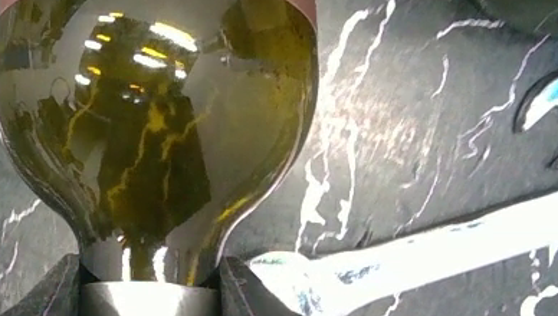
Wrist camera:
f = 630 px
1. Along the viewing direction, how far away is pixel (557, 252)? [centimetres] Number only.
25.3
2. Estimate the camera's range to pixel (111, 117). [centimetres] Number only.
11.0
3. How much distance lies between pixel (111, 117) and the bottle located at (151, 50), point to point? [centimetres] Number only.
1.4
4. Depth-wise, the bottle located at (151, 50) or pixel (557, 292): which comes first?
bottle located at (151, 50)
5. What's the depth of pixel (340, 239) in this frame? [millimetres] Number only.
243
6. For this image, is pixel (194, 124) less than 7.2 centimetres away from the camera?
No.
